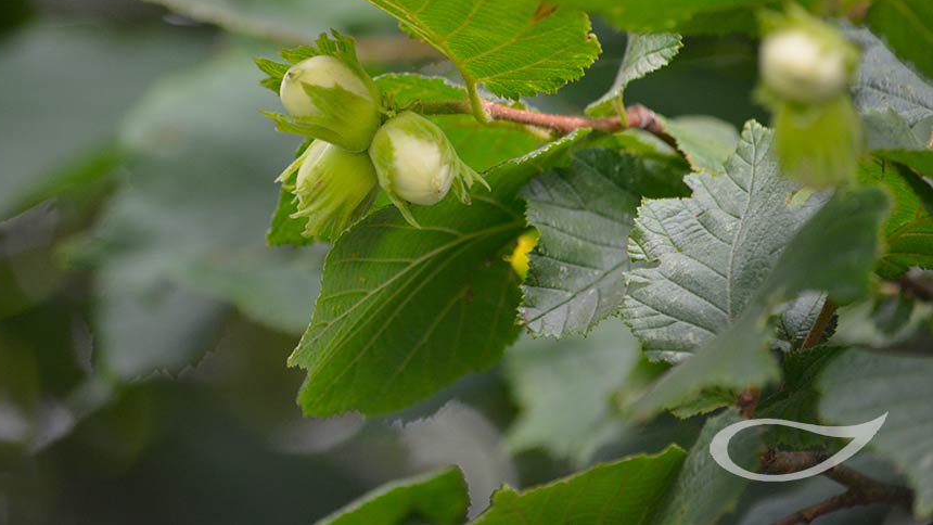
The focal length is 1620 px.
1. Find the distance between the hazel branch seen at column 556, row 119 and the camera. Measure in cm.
34.0
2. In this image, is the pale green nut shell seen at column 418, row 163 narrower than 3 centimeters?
Yes.
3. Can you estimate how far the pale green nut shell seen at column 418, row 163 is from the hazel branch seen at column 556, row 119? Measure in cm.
5.3
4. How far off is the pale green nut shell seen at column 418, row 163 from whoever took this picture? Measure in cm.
29.8
